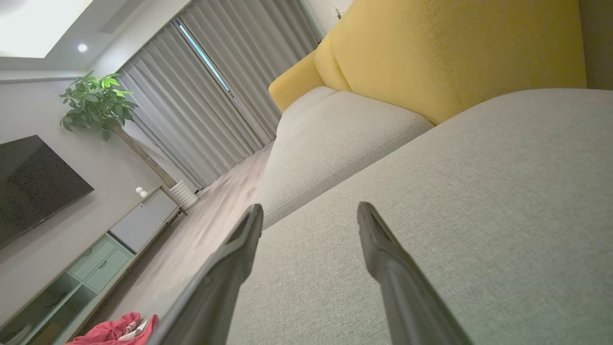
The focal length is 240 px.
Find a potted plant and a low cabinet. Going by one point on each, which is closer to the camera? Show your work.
Potted plant: at (96, 100), depth ≈ 260.2 cm
Low cabinet: at (119, 235), depth ≈ 208.8 cm
Compare the depths: 208.8 < 260.2
Closer to the camera: low cabinet
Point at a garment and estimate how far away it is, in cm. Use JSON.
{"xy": [115, 328], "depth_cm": 44.2}
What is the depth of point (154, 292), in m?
1.614
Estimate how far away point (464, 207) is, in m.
0.236
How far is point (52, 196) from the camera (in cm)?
200.1
